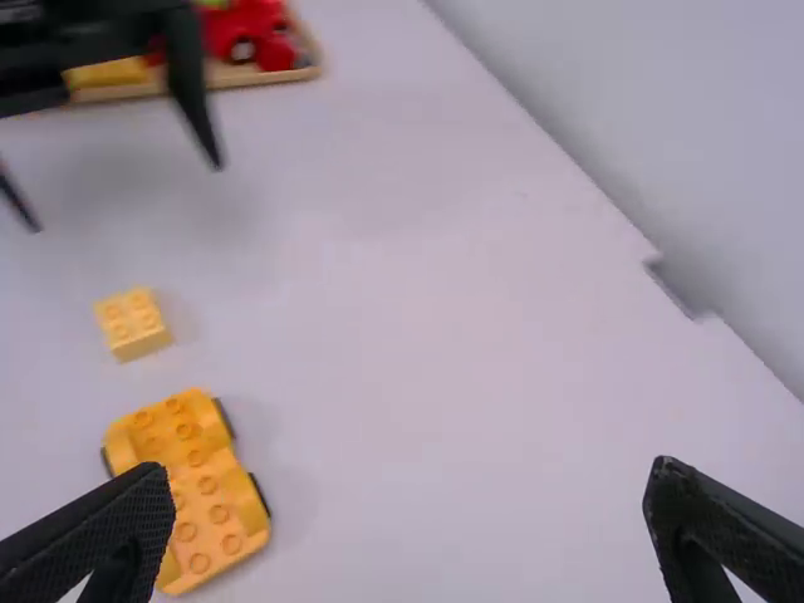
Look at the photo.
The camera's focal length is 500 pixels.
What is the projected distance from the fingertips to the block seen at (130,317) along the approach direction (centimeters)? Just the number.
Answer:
18.9
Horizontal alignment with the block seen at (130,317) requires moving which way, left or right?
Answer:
left
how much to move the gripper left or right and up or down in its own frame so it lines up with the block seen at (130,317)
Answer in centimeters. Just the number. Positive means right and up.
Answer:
[-16.4, -6.0]
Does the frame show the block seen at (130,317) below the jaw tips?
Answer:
no
